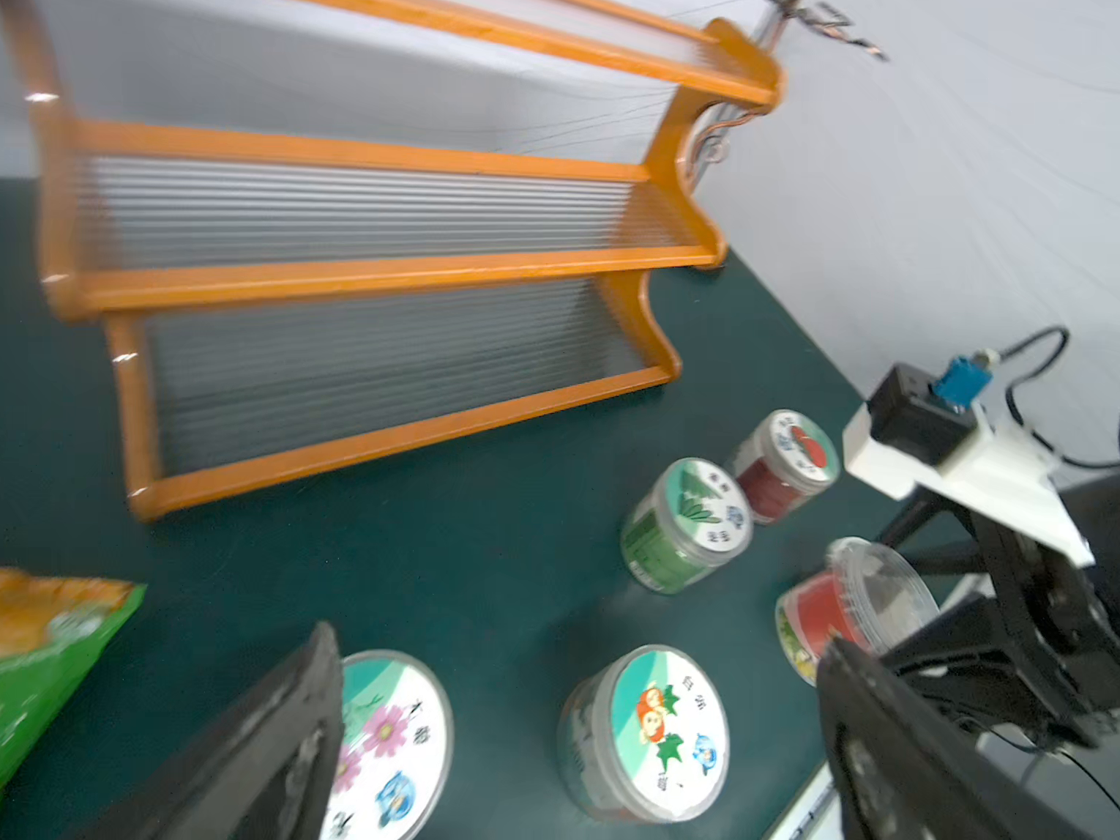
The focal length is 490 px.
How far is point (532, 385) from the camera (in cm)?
51.5
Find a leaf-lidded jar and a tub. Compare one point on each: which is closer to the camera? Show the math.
Leaf-lidded jar: at (686, 523), depth ≈ 38.4 cm
Tub: at (854, 608), depth ≈ 26.2 cm
Depths: 26.2 < 38.4
Closer to the camera: tub
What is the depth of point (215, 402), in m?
0.384
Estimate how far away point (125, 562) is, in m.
0.311
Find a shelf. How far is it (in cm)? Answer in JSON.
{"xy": [375, 273], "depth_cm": 31.9}
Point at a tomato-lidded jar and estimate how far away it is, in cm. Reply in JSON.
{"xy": [785, 463], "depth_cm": 47.0}
